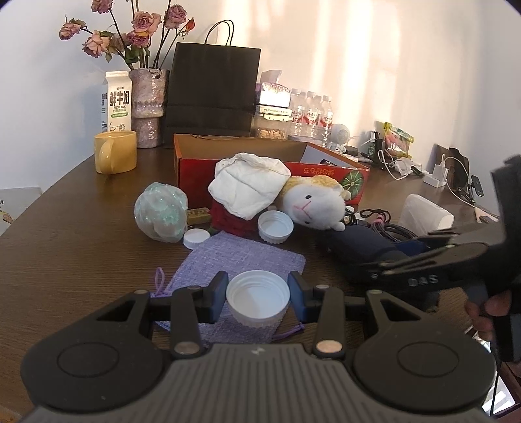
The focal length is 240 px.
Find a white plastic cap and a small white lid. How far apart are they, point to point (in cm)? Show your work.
White plastic cap: pixel (258, 302), depth ≈ 14.0 cm
Small white lid: pixel (196, 238), depth ≈ 25.2 cm
Difference in the image plane ≈ 7.2 cm
Depth difference = 25.2 - 14.0 = 11.2 cm
Distance = √(difference in the image plane² + depth difference²) = √(7.2² + 11.2²) = 13.3 cm
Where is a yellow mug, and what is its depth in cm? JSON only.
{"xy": [115, 151], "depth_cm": 40.4}
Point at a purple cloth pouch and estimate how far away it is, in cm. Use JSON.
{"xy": [241, 264], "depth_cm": 21.2}
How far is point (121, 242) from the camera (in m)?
0.241
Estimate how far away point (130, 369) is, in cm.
4.5
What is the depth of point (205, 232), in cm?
26.4
